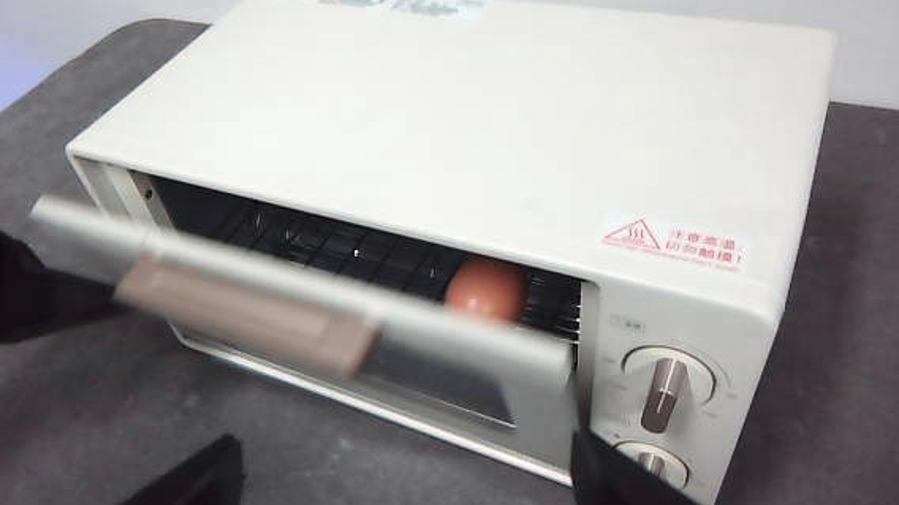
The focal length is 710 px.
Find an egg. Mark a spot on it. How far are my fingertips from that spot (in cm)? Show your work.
Where the fingertips would meet: at (410, 455), depth ≈ 12.3 cm
Egg: at (485, 287), depth ≈ 39.0 cm
Ahead = object depth − fingertip depth = 39.0 − 12.3 = 26.7 cm
Right of the fingertips ≈ 4.3 cm
Down from the fingertips ≈ -2.8 cm
Distance = √(ahead² + right² + down²) = √(26.7² + 4.3² + (-2.8)²) = 27.2 cm
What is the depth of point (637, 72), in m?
0.362
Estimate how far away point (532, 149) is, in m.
0.331
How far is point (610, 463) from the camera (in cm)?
10.6
